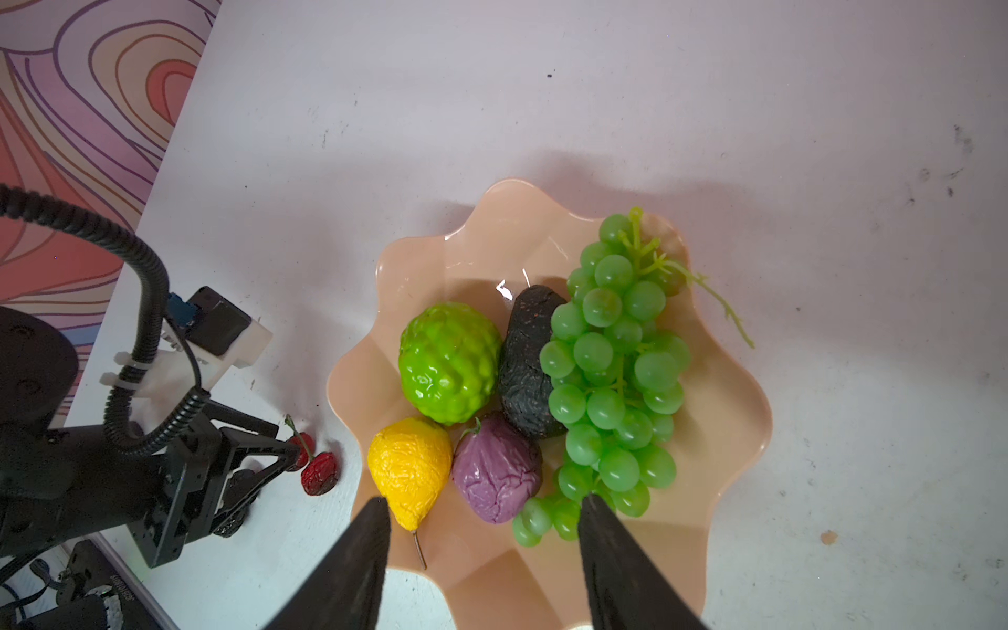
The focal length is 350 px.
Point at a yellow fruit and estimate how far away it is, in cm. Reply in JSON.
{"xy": [411, 449], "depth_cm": 21.0}
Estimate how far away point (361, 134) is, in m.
0.375
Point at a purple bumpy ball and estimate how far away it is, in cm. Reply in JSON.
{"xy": [499, 460], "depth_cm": 20.4}
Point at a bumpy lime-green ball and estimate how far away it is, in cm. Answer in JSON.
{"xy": [449, 344], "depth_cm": 20.9}
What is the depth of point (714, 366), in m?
0.181
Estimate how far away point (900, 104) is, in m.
0.213
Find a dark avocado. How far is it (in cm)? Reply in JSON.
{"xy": [523, 384], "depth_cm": 20.6}
